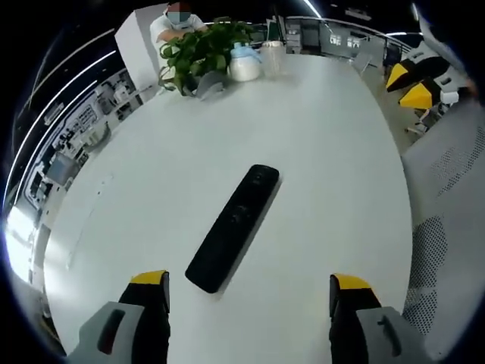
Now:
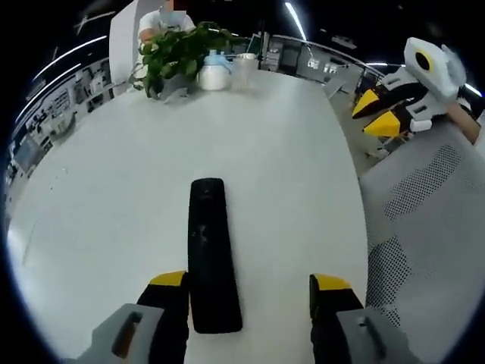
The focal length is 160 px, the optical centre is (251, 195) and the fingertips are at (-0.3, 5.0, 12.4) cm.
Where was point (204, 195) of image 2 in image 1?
[256, 180]
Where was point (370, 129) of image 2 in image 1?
[405, 101]
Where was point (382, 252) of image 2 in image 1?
[423, 232]
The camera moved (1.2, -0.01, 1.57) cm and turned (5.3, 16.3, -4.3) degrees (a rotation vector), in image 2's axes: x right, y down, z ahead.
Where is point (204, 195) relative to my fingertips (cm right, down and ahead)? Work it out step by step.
In image 1: (256, 180)
Lens distortion: small
Without the rotation = (256, 180) rotated by (-5.3, -16.3, 4.3) degrees = (210, 193)
Shift in x = 210 - 204 = 6 px, too small to triangulate
Estimated depth ~ 15.9 cm
Right of the camera = (x - centre x) * depth / focal length = (204 - 251) * 15.9 / 160 = -4.7 cm
Down from the camera = (y - centre y) * depth / focal length = (195 - 195) * 15.9 / 160 = 0.0 cm
Offset = (right, down, depth) - fingertips = (-4.7, 0.0, 15.9) - (-0.3, 5.0, 12.4) = (-4.4, -5.0, 3.5) cm
Is that point where the fingertips would close? no
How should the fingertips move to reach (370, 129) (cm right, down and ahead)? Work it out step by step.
In image 1: (405, 101)
Lens distortion: too large to triangulate
Estimated depth ~ 13.4 cm
Right of the camera ~ 13.7 cm
Down from the camera ~ -7.5 cm
Offset = (right, down, depth) - fingertips = (13.7, -7.5, 13.4) - (-0.3, 5.0, 12.4) = (14.0, -12.5, 1.0) cm
Is that point where the fingertips would close? no
